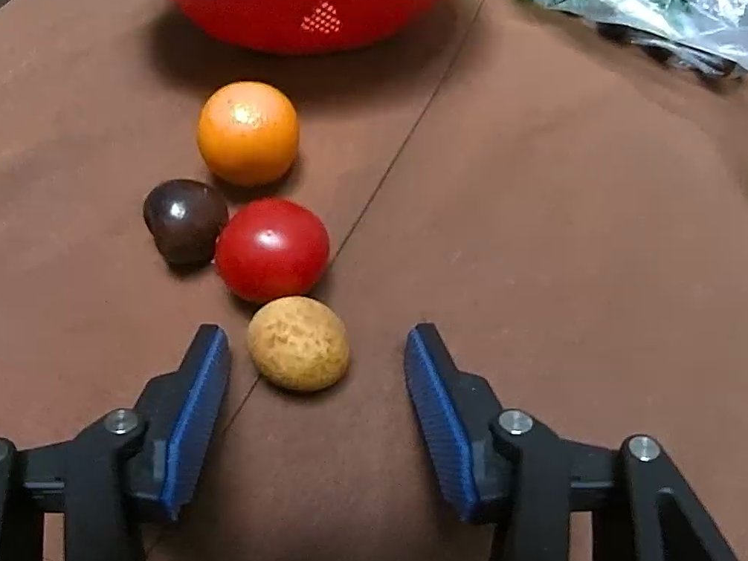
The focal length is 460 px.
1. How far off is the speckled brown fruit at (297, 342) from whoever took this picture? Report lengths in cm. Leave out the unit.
10.9
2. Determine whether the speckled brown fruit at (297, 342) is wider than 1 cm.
Yep
